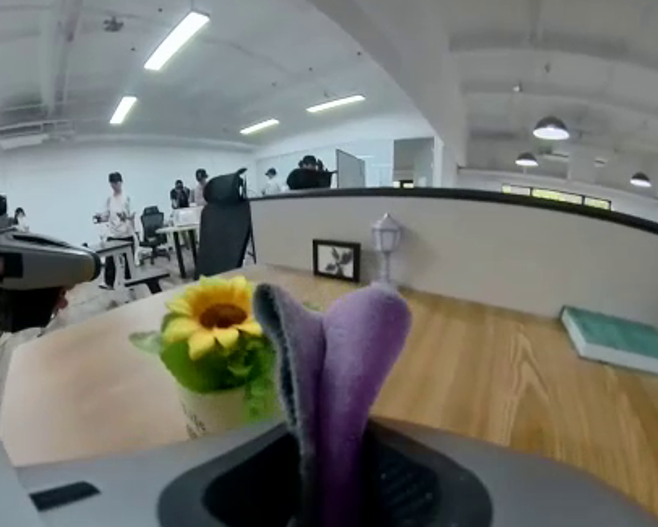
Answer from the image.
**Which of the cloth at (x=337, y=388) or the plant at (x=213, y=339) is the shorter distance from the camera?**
the cloth

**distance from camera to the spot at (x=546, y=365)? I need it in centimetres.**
28.5cm

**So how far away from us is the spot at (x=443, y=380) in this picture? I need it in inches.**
11.2in

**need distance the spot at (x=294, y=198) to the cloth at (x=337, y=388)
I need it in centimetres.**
74.1cm

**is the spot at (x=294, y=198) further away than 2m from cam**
no

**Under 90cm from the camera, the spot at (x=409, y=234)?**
yes

